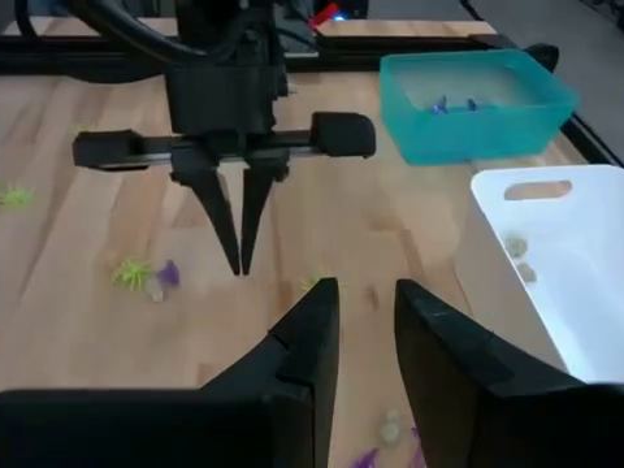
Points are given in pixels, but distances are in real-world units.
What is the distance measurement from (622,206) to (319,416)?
34.6 centimetres

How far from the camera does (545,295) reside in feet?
1.049

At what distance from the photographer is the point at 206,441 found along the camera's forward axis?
0.115 ft

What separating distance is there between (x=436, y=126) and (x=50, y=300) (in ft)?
1.161

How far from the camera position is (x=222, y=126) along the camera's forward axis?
0.818 ft

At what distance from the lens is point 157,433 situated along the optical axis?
0.035m

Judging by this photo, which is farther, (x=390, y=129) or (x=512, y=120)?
(x=390, y=129)

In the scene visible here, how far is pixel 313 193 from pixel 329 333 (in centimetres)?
33.1

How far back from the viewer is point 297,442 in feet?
0.143

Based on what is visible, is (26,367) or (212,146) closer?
(212,146)

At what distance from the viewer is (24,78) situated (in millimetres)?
539

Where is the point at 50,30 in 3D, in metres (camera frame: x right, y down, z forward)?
(-0.382, -0.297, 0.631)

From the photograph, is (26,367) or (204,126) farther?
(26,367)

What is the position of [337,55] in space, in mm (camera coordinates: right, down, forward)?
(35, -243, 569)

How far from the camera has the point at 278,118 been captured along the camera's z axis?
0.489 metres

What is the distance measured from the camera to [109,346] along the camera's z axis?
29.2 cm

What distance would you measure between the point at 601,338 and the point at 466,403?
0.992ft

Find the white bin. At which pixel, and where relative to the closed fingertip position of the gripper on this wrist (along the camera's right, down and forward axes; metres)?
(598, 278), offset (0.218, 0.019, 0.222)
